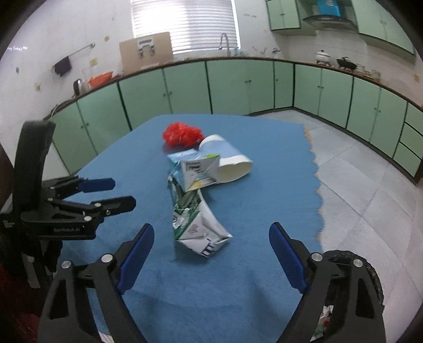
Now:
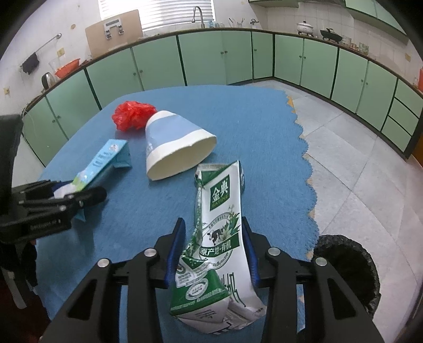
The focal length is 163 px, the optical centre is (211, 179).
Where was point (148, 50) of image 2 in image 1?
[179, 73]
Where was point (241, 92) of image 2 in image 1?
[267, 124]
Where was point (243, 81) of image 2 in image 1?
[264, 110]
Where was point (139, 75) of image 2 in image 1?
[169, 97]
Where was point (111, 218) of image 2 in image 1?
[169, 209]
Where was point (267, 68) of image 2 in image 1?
[288, 98]
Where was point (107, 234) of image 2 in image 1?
[165, 221]
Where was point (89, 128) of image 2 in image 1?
[131, 139]
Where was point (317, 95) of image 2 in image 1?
[333, 125]
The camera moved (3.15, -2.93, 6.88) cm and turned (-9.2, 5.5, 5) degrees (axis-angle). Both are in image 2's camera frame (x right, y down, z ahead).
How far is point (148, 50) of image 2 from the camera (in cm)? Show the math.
Same point in image 1: (179, 73)
Lens distortion: too large to triangulate
Depth by eye ≈ 102.5 cm
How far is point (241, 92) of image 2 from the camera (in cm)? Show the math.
Same point in image 1: (267, 124)
Lens distortion: too large to triangulate
Depth by eye ≈ 32.8 cm
